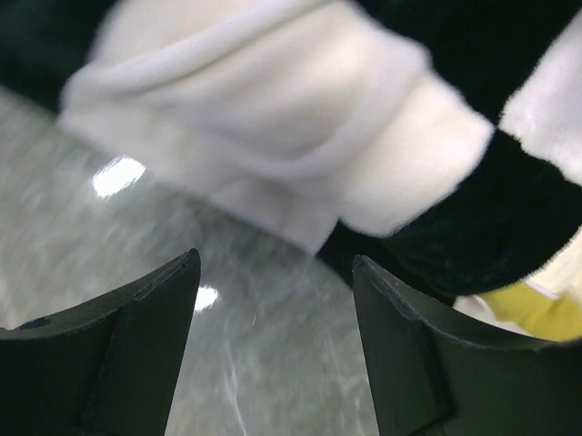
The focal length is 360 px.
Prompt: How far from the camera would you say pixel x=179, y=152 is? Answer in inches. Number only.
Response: 7.3

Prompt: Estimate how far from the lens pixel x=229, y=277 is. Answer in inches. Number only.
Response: 8.3

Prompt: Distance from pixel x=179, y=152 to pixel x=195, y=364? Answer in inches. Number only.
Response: 5.0

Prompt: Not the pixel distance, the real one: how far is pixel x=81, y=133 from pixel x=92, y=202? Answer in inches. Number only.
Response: 1.4

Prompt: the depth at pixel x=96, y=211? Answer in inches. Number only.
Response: 7.5

